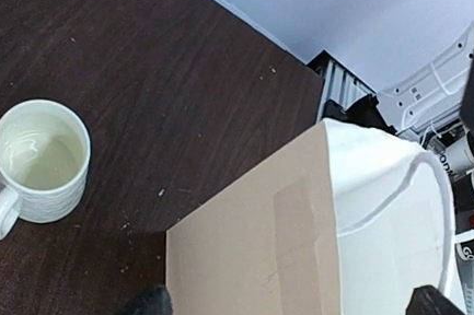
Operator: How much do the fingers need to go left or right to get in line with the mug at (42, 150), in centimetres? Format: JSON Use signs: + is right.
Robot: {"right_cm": -26.0}
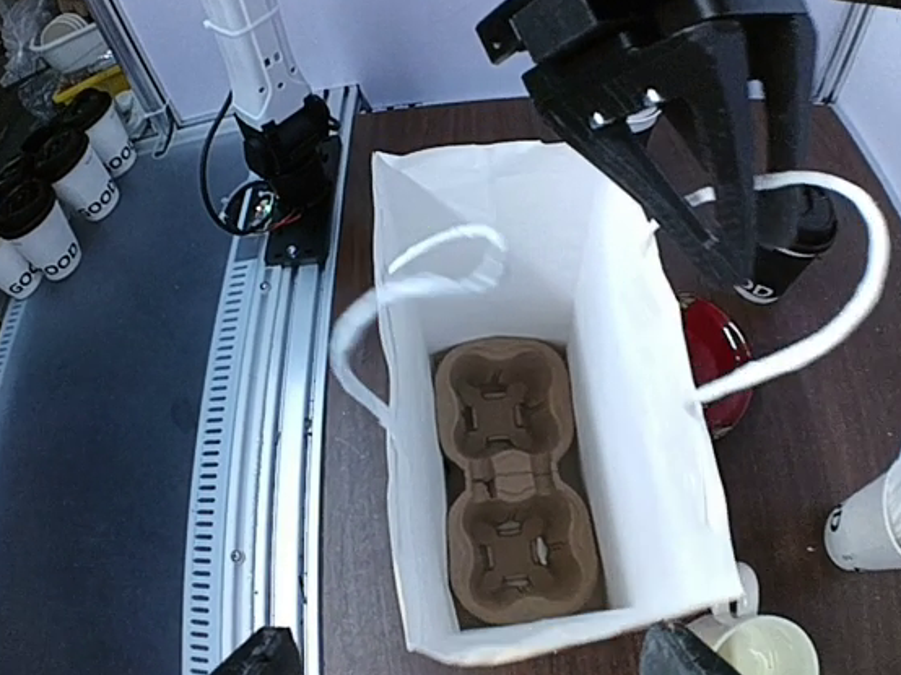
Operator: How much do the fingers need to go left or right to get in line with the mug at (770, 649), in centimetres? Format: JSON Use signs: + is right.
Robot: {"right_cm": 22.4}
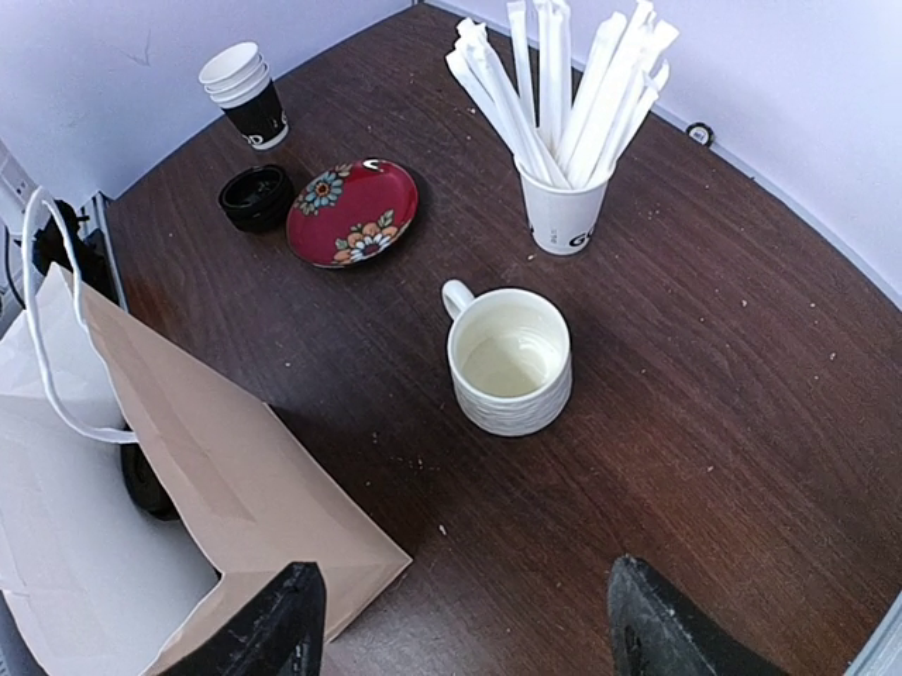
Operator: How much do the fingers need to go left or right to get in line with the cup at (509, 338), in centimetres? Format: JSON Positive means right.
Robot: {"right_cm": 4.0}
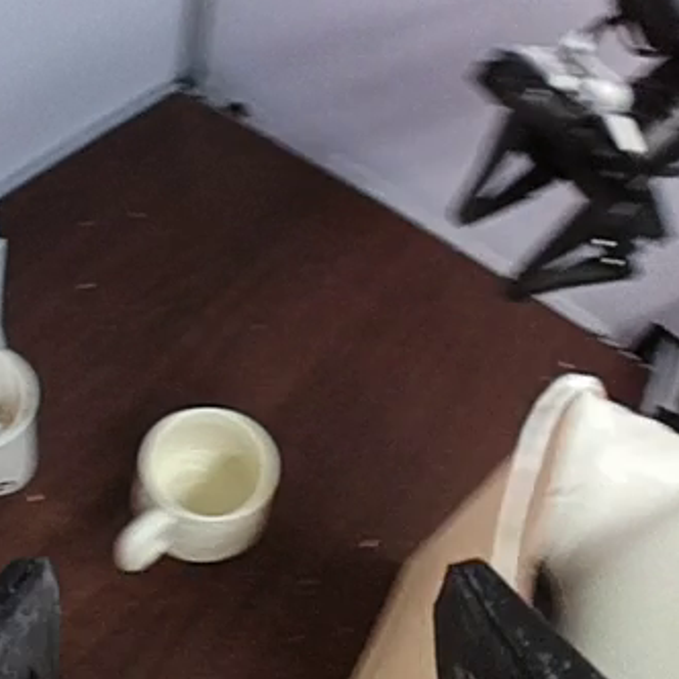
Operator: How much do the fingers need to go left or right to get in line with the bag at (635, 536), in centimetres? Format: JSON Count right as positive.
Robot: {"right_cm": 22.0}
